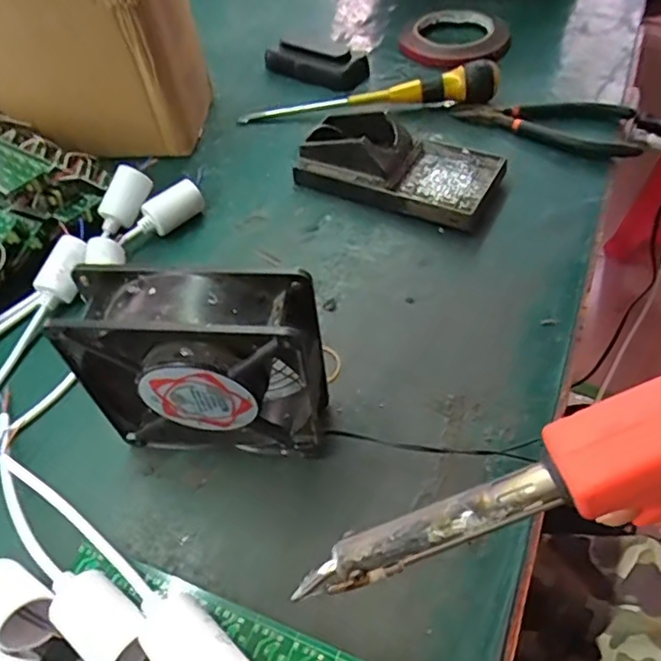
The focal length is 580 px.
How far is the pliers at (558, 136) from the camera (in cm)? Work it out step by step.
Edges: (450, 110), (639, 155)
Real span across the line of sight ≈ 16.4 cm
Span in the image = √((639 - 450)² + (155 - 110)²) = 194 px
Depth = focal length × real span / span in the image = 580 × 16.4 / 194 = 49.0 cm
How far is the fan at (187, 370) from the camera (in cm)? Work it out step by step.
Edges: (44, 334), (323, 343)
Real span across the line of sight ≈ 14.8 cm
Span in the image = √((323 - 44)² + (343 - 334)²) = 279 px
Depth = focal length × real span / span in the image = 580 × 14.8 / 279 = 30.8 cm
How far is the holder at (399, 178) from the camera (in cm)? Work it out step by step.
Edges: (305, 138), (493, 191)
Real span across the line of sight ≈ 15.9 cm
Span in the image = √((493 - 305)² + (191 - 138)²) = 195 px
Depth = focal length × real span / span in the image = 580 × 15.9 / 195 = 47.3 cm
